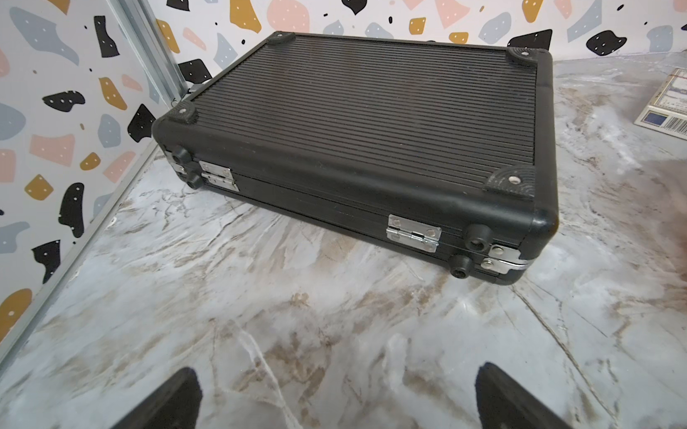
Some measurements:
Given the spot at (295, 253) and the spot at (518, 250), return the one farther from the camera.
the spot at (295, 253)
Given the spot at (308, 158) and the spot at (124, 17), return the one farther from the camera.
the spot at (124, 17)
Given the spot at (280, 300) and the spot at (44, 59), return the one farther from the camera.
the spot at (44, 59)
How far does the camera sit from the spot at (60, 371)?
around 0.173 metres
